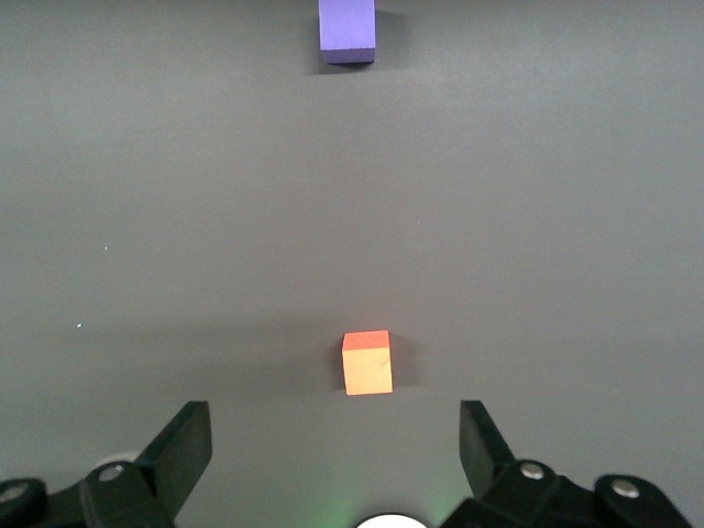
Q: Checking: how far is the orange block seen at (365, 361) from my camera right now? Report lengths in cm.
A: about 54.9 centimeters
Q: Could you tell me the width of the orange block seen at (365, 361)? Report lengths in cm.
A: about 6.4 centimeters
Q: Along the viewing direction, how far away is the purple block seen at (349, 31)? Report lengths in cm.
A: about 46.9 centimeters
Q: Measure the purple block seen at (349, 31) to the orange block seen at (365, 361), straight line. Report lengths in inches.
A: about 15.4 inches
